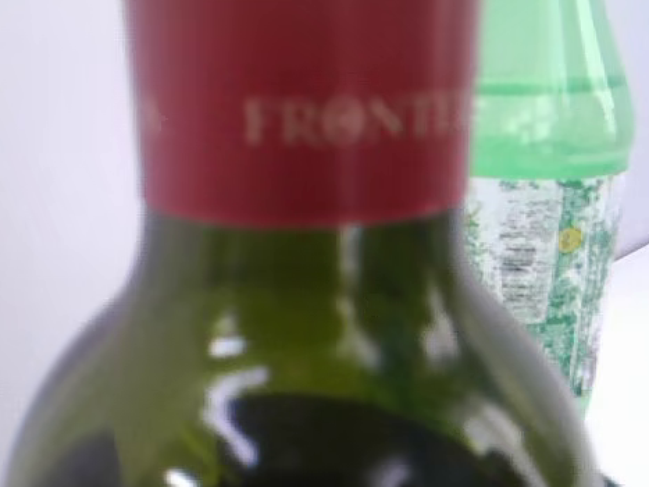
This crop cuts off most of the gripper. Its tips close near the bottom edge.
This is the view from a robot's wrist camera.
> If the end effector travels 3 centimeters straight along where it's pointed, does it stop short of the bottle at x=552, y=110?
Yes.
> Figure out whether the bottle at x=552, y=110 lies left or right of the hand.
Right.
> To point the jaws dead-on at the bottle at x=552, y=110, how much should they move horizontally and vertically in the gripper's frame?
Right by 5.5 centimeters, up by 5.6 centimeters.
